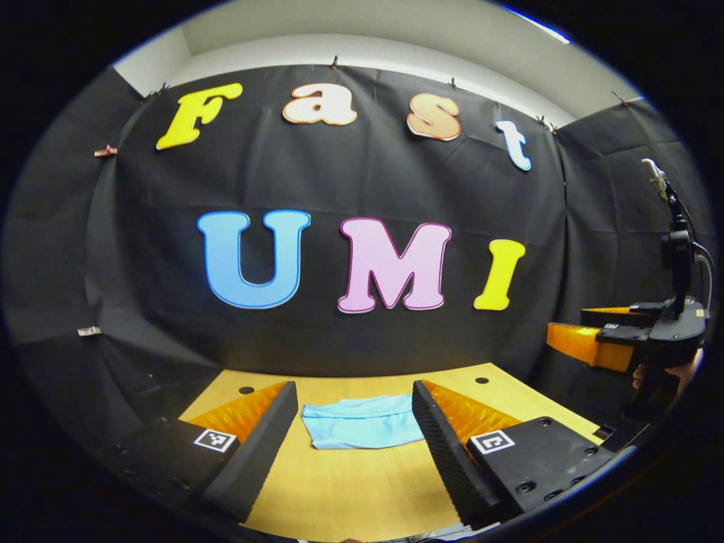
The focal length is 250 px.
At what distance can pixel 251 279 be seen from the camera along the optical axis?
653 mm

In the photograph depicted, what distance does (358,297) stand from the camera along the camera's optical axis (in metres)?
0.72

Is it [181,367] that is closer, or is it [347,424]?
[347,424]

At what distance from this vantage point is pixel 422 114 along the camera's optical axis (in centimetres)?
67.6

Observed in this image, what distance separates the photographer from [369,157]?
0.66m

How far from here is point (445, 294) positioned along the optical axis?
0.77 metres

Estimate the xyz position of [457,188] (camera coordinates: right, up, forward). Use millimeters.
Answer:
(317, 314, 713)

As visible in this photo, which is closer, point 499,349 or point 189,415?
point 189,415

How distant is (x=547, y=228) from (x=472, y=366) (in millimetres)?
744

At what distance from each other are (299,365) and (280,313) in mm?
237

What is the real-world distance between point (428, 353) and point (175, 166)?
1.16 m

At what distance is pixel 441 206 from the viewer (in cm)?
71.9

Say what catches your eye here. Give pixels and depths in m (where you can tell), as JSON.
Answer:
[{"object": "desk", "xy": [358, 490]}, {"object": "shirt", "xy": [362, 422], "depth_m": 0.530}]

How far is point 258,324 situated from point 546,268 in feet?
3.74

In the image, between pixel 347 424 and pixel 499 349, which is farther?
pixel 499 349

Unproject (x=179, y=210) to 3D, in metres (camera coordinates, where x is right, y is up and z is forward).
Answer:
(-0.559, 0.218, 0.561)

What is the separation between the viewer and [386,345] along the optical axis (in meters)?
0.79

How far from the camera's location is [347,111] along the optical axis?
0.64 m
